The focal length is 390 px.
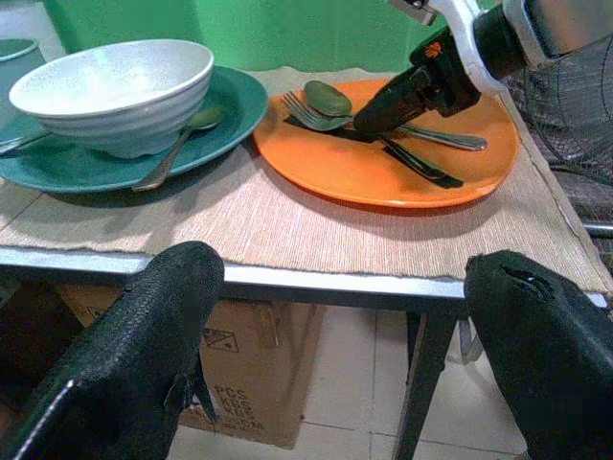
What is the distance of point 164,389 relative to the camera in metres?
0.07

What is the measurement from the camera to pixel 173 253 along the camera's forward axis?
0.09m

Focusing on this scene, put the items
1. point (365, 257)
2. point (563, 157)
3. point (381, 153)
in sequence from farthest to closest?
point (563, 157), point (381, 153), point (365, 257)

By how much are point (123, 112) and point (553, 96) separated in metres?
0.71

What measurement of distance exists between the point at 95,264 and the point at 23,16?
0.34m

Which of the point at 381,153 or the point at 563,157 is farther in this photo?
the point at 563,157

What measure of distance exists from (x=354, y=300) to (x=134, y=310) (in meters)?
0.17

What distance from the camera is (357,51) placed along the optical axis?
0.45m

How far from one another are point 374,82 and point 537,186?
20.3 centimetres

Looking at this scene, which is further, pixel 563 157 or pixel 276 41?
pixel 563 157

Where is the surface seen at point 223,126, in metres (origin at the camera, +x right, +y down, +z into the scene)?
(-0.074, -0.094, 0.344)

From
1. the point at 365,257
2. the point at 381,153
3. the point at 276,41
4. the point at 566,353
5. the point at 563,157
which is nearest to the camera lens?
the point at 566,353

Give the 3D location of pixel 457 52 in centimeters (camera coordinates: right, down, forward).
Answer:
(9.6, -11.7, 25.1)

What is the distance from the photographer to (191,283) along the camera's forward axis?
82 millimetres

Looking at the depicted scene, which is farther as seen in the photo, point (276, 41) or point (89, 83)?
point (276, 41)

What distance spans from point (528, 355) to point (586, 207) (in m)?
0.78

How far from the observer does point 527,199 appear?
0.916ft

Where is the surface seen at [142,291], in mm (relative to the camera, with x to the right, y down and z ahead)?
(-30, 10, 72)

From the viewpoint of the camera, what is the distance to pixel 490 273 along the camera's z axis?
0.09 m

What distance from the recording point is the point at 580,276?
0.23 meters

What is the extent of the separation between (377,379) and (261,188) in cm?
69.9

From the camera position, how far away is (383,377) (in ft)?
2.86

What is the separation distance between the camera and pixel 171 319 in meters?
0.07
